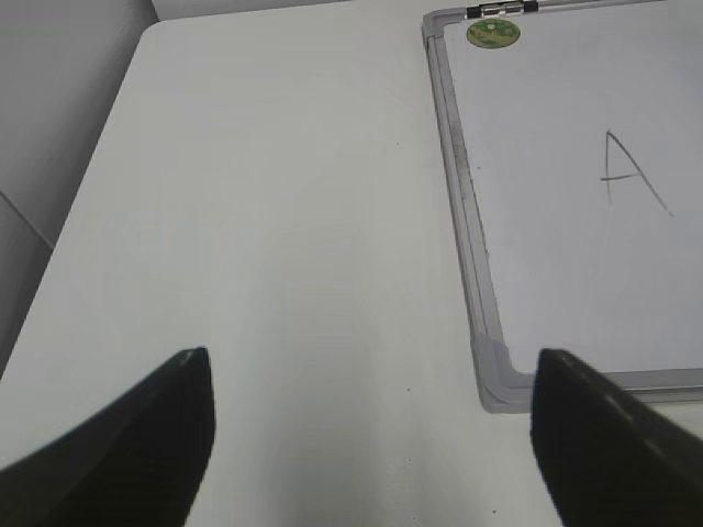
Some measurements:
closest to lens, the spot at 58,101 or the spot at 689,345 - The spot at 689,345.
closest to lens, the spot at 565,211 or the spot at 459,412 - The spot at 459,412.
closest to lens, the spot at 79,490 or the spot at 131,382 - The spot at 79,490.
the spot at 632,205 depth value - 42.4 cm.
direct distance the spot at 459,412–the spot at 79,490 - 30.8 cm.
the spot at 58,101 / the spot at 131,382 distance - 33.6 cm.
